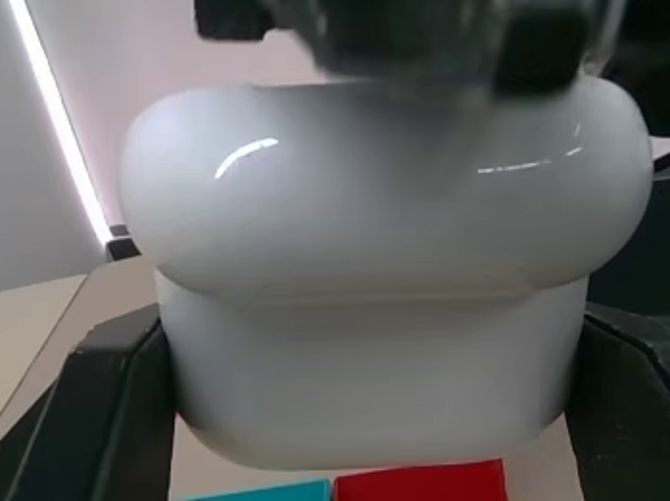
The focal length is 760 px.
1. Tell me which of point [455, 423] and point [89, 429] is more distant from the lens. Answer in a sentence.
It's point [455, 423].
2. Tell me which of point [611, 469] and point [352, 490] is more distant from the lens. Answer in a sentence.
It's point [352, 490].
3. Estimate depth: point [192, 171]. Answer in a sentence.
That's 7.0 cm.
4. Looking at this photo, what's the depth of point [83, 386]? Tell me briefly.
Approximately 7.3 cm.
